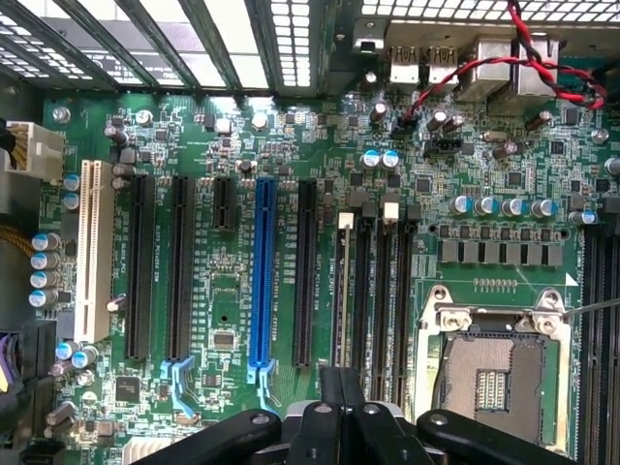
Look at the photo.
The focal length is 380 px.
camera-to-CPU socket seen at (x=494, y=372) distance: 19.0 centimeters
camera-to-ram seen at (x=341, y=292) distance: 18.9 centimeters
camera-to-spot at pixel (x=304, y=77) distance: 17.0 centimeters
camera-to-spot at pixel (x=150, y=173) distance: 19.2 centimeters
camera-to-spot at pixel (x=133, y=330) distance: 18.4 centimeters
camera-to-spot at pixel (x=77, y=47) distance: 15.2 centimeters
viewer distance to the spot at pixel (x=225, y=189): 18.2 centimeters
the spot at pixel (x=288, y=379) depth from viewpoint: 19.1 centimeters
